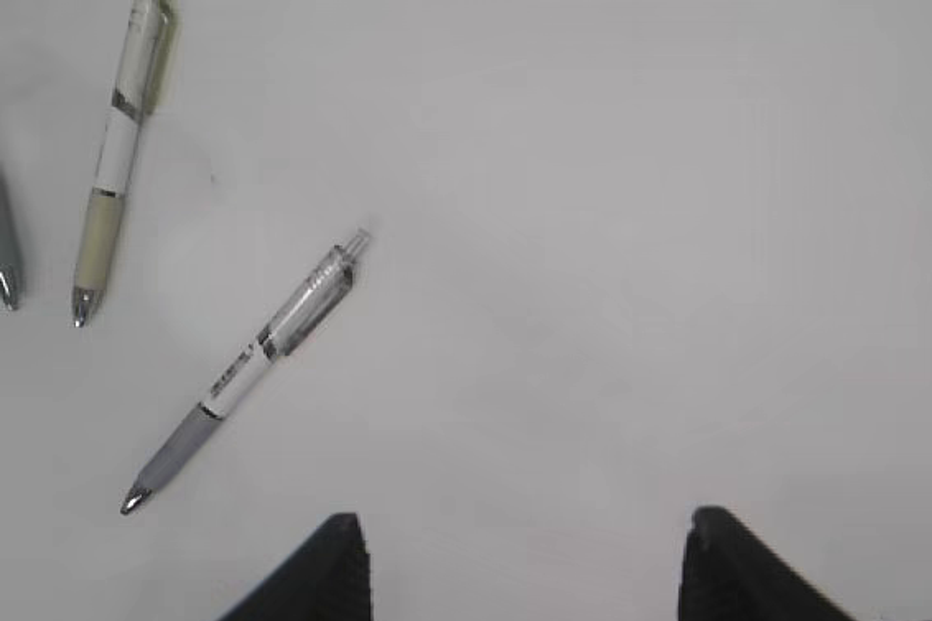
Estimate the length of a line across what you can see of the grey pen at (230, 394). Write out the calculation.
Actual span ≈ 15.0 cm
Edges: (126, 514), (370, 235)
Apparent span = √((370 - 126)² + (514 - 235)²) = 371 px
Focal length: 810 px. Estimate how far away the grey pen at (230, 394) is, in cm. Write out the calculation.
Distance from the camera = focal length · actual span / apparent span = 810 · 15.0 / 371 = 32.7 cm
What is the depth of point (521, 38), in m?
0.334
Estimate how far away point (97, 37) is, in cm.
32.9
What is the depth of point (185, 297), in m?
0.334
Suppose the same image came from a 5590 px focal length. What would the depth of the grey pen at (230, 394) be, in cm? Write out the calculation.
Distance from the camera = focal length · actual span / apparent span = 5590 · 15.0 / 371 = 226.0 cm
